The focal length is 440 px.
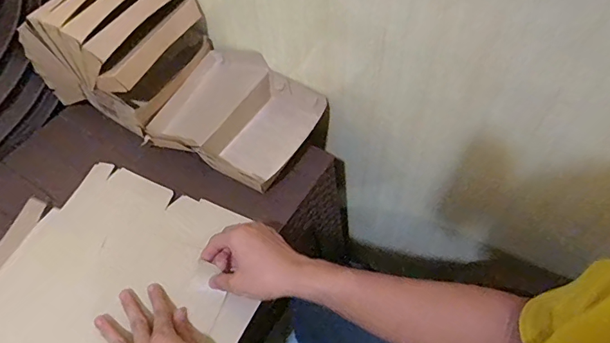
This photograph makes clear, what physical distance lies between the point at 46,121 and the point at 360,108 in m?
0.528

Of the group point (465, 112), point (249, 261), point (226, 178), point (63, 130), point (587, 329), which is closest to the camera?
point (587, 329)

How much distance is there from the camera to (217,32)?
716 millimetres

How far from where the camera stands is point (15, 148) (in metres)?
0.733

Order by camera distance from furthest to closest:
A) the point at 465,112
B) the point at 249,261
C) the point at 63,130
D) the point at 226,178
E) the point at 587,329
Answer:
the point at 63,130
the point at 226,178
the point at 465,112
the point at 249,261
the point at 587,329

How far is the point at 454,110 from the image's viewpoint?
0.559 m

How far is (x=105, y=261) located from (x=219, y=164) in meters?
0.203

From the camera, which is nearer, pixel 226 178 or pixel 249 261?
pixel 249 261

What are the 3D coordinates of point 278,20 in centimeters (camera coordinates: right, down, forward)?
(-3.6, -21.2, 62.0)

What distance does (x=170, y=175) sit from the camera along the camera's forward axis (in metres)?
0.660

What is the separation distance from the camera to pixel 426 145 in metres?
0.639

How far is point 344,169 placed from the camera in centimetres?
80.1

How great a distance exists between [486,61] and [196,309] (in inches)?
17.63

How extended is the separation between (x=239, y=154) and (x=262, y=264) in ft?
0.730

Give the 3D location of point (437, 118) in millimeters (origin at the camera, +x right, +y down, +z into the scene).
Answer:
(174, -70, 586)

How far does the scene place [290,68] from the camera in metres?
0.680

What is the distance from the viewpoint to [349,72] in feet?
2.018

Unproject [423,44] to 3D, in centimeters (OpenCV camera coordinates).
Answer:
(13.8, -14.9, 52.0)

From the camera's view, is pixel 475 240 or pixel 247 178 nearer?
pixel 247 178

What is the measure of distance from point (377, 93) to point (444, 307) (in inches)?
11.70

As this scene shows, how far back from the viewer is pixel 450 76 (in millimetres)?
529

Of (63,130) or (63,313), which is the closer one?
(63,313)

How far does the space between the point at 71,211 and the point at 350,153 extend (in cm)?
44.1
